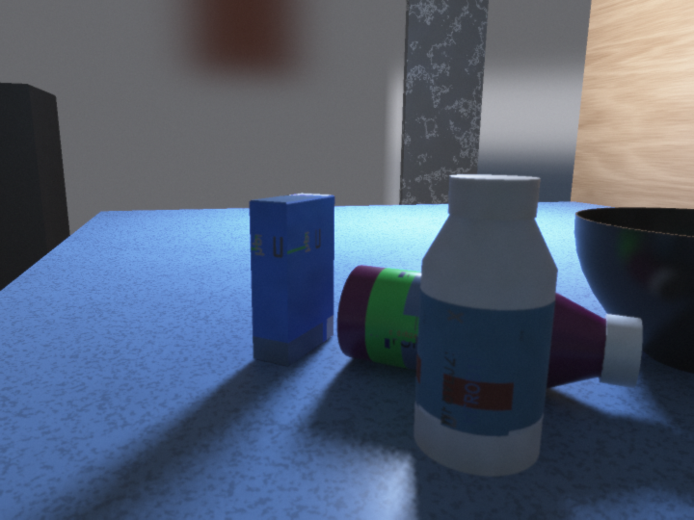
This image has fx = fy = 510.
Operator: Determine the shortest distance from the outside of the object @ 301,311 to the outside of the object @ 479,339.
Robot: approx. 0.078 m
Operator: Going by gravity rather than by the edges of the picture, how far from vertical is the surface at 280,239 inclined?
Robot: approx. 0 deg
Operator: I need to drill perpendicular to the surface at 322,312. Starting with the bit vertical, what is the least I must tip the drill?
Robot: approx. 90 deg
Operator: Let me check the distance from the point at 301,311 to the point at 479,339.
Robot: approx. 0.119 m
